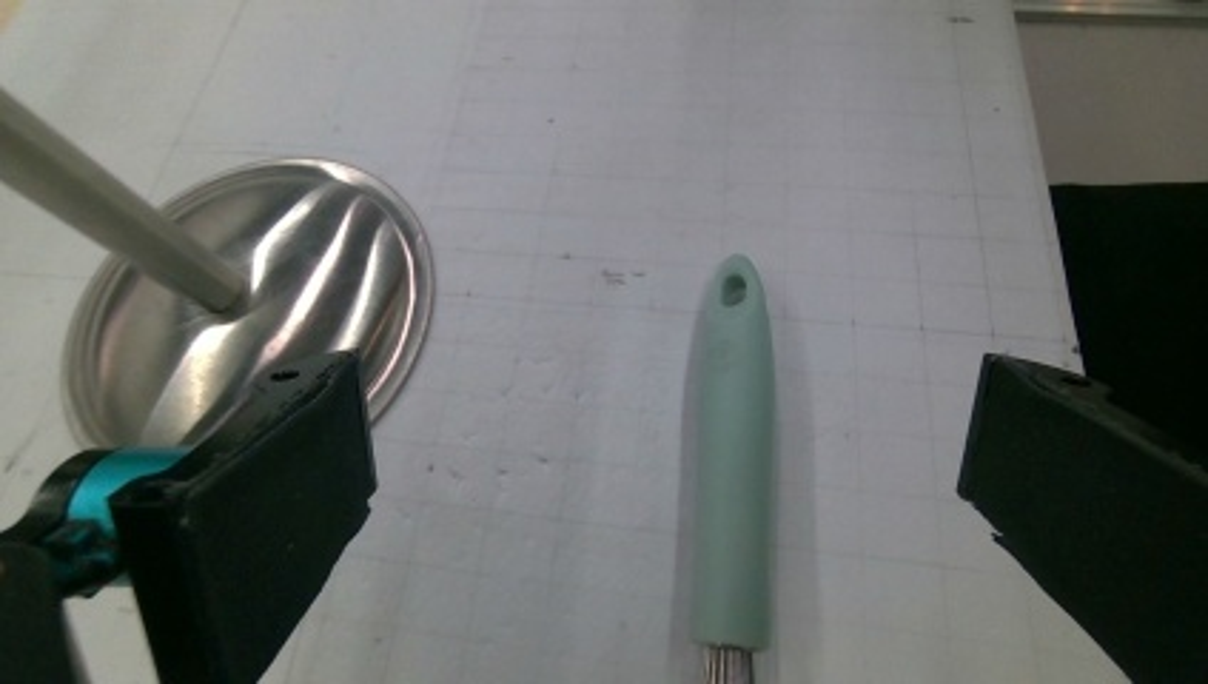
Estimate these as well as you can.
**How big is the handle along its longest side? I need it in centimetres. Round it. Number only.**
12

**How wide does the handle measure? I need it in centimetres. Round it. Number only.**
2

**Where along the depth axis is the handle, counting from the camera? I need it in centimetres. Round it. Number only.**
18

